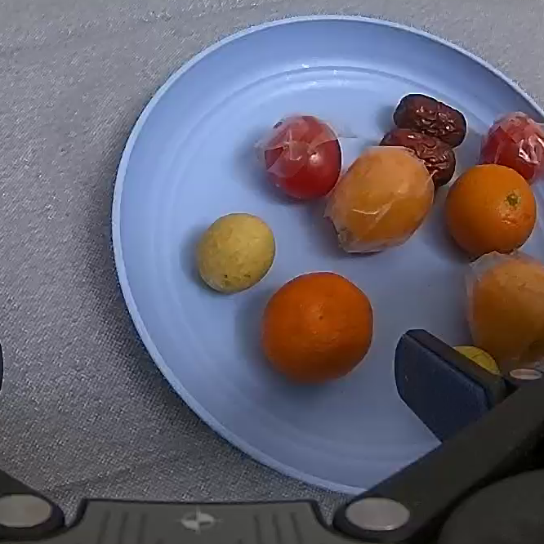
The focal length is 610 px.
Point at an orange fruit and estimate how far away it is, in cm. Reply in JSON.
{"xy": [318, 325], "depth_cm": 18.4}
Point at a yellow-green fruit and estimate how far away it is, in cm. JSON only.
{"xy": [236, 251], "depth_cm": 20.4}
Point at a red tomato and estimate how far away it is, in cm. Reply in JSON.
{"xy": [304, 159], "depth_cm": 22.3}
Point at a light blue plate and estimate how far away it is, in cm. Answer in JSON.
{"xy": [190, 162], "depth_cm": 23.6}
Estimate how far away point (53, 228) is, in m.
0.23
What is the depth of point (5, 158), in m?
0.24
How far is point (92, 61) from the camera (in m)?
0.27
